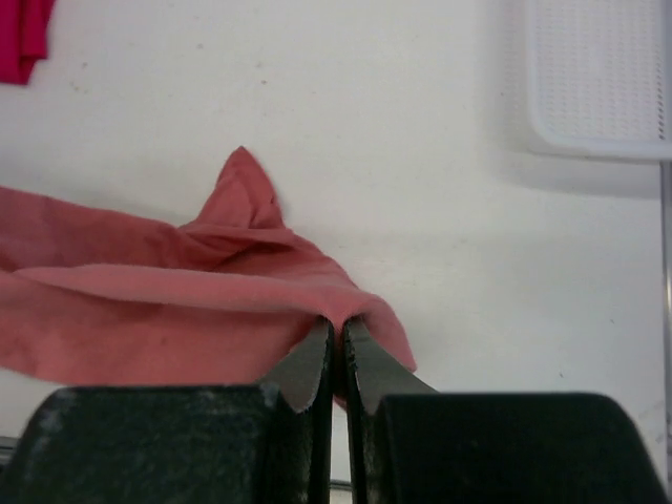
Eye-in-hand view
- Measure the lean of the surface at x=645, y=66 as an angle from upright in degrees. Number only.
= 89
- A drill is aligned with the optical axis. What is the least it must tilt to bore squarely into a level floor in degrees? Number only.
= 11
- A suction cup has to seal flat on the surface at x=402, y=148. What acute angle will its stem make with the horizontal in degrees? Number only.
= 90
